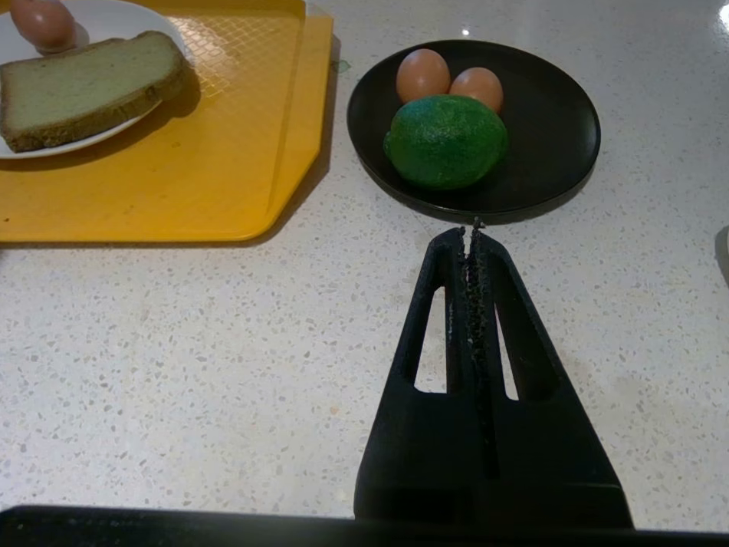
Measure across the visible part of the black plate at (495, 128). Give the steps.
True span: about 19.9 cm
Edges: (348, 128), (599, 128)
Span in pixels = 599 - 348 = 251 px
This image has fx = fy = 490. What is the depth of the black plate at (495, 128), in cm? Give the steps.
Distance from the camera = focal length * true span / span in pixels = 490 * 19.9 / 251 = 38.8 cm
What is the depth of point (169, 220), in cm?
34.8
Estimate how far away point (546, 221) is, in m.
0.363
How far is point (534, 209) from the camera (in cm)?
36.9
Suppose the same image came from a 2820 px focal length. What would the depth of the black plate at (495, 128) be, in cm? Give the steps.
Distance from the camera = focal length * true span / span in pixels = 2820 * 19.9 / 251 = 223.6 cm
